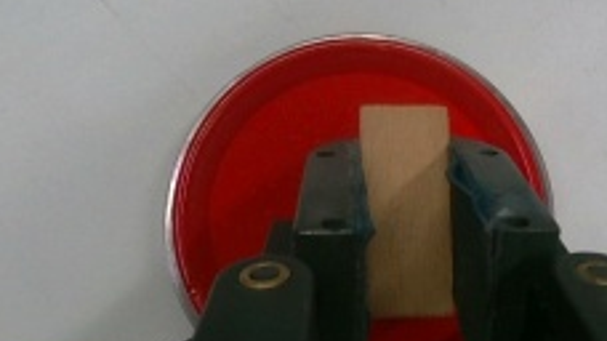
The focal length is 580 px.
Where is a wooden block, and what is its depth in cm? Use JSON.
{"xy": [405, 131], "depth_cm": 10.2}
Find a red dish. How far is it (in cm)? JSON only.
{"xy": [291, 102], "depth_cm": 12.4}
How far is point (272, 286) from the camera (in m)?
0.074
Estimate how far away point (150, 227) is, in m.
0.132
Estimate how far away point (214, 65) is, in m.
0.139
